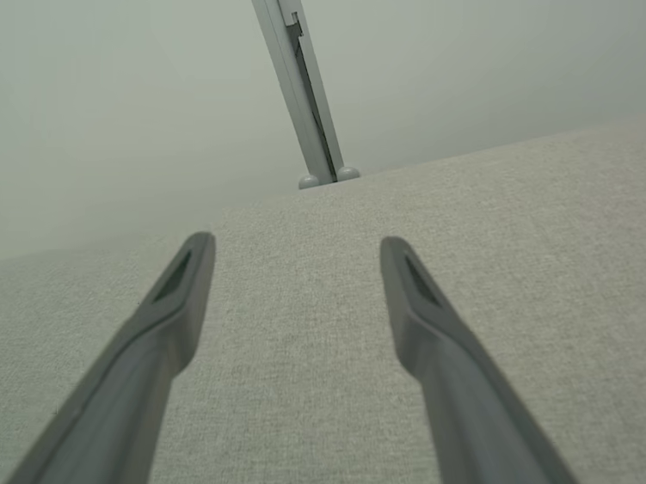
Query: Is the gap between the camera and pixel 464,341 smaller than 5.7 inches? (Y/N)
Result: Y
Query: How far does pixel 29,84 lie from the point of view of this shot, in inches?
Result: Roughly 26.2 inches from the viewpoint.
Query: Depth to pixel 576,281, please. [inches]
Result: Somewhere near 9.5 inches.
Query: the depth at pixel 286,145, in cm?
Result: The camera is 70.9 centimeters from pixel 286,145.
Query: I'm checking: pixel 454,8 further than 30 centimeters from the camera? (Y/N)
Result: Y
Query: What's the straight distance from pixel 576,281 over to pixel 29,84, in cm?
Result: I'd say 81.9 centimeters.
